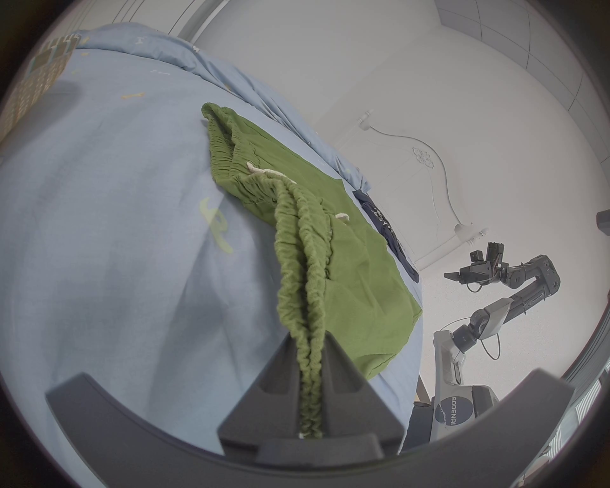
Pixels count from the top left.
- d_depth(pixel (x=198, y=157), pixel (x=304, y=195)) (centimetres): 3.3
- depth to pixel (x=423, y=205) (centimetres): 102.4
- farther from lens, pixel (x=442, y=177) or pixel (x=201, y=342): pixel (x=442, y=177)
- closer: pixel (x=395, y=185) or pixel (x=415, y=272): pixel (x=415, y=272)
